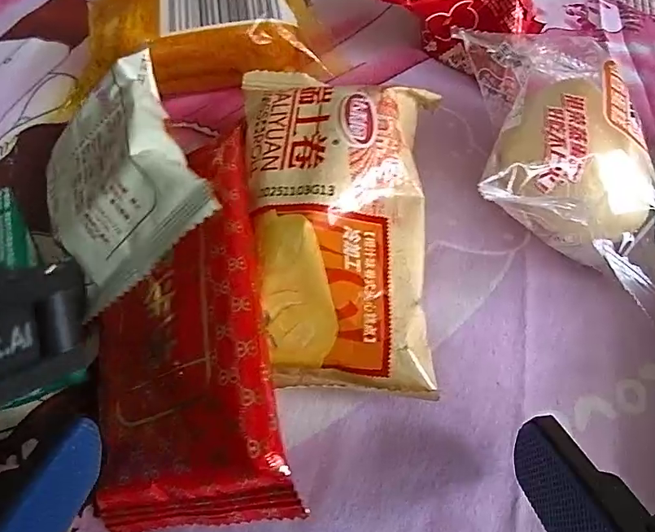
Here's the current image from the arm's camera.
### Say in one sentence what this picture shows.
Several packaged snacks in colourful wrappers are lying on a purple patterned cloth, with parts of a gripper at the edges of the view.

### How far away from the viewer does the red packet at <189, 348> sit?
Somewhere near 11.5 cm.

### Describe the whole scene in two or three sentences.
A group of wrapped snacks sits on a light purple cloth with a printed pattern, including a long shiny red packet, a cream and orange packet with Chinese writing, and a round pale item in clear plastic. An orange-yellow package with a barcode lies at the top left, and another red wrapper is at the top. Dark and blue gripper parts reach in from the left and lower right.

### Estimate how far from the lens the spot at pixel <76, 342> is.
Approximately 8.7 cm.

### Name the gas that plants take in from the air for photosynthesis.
Carbon dioxide

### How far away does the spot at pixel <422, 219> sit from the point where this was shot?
About 13.9 cm.

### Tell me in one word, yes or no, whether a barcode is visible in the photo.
Yes

